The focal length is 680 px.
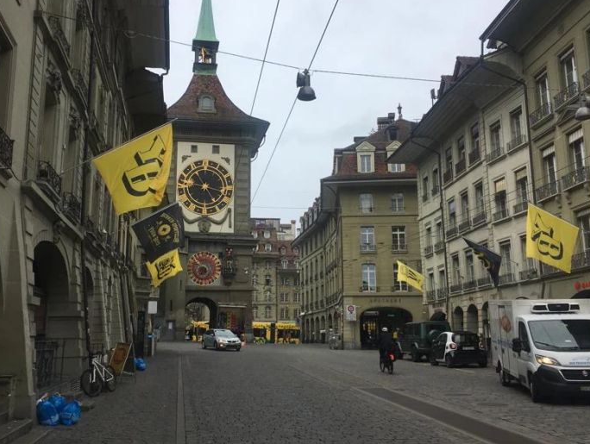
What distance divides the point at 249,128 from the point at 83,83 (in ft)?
153

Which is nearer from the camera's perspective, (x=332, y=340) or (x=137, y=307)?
(x=137, y=307)

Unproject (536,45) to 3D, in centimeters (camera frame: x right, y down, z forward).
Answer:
(1050, -772, 3003)

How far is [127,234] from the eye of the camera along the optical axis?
3412 cm

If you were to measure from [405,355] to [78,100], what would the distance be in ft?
82.6

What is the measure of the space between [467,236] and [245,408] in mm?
26556

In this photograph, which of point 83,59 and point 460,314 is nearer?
point 83,59

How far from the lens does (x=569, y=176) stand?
89.2ft

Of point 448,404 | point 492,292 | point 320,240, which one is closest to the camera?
point 448,404

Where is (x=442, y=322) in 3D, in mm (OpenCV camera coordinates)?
(7405, 5036, 35061)

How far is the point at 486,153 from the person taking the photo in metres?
35.8

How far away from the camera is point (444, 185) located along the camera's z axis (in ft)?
139

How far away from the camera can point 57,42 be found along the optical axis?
1423cm

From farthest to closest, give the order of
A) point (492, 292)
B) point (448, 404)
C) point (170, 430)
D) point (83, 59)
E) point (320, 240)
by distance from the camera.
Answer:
point (320, 240) → point (492, 292) → point (83, 59) → point (448, 404) → point (170, 430)

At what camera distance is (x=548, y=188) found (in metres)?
29.1

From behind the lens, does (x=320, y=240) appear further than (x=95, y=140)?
Yes

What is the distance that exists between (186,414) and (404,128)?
51789 millimetres

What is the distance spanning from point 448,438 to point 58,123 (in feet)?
34.5

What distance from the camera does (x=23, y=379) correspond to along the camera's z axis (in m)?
10.9

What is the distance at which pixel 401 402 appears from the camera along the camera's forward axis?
51.3ft

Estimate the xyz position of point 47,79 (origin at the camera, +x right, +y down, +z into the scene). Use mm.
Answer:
(-5191, -2978, 14064)

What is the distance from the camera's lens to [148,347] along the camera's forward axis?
114ft

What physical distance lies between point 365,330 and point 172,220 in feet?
117
